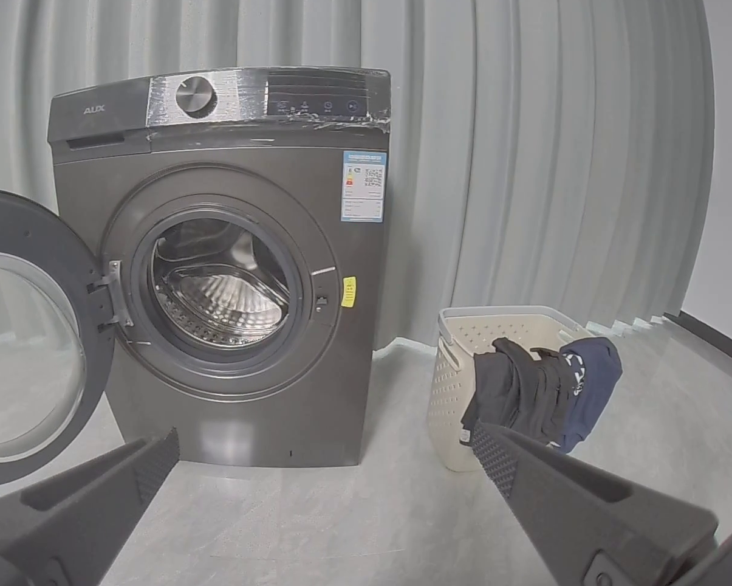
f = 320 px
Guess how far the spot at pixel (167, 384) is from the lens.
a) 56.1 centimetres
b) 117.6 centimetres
a
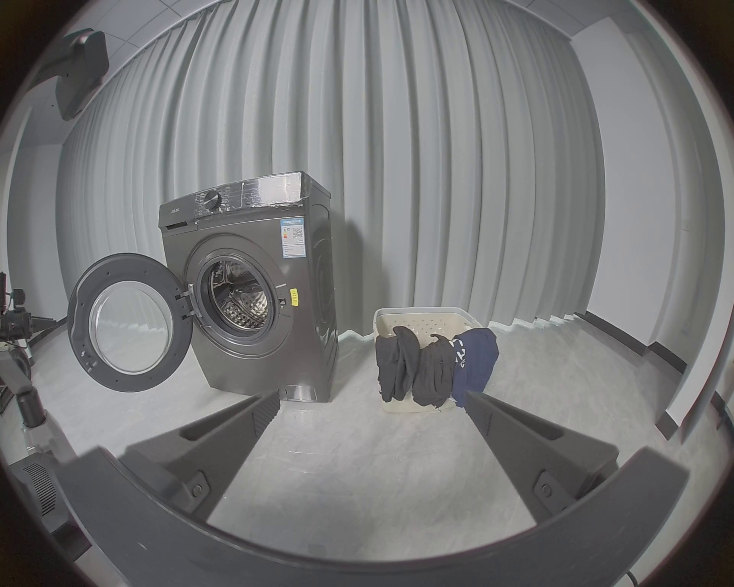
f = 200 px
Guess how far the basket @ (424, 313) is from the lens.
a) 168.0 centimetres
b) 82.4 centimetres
b
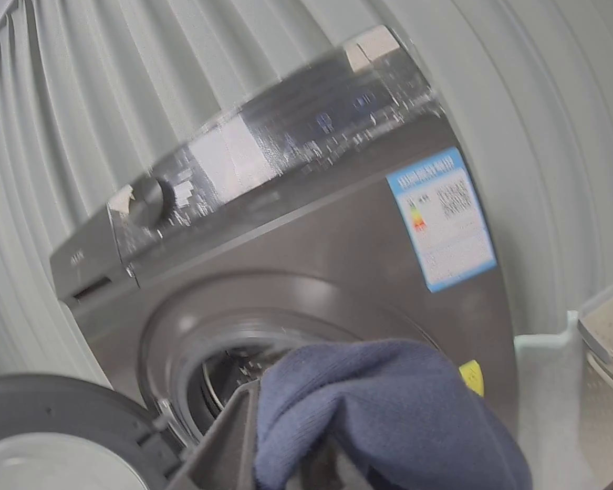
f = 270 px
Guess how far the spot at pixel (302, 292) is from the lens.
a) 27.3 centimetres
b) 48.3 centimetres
a
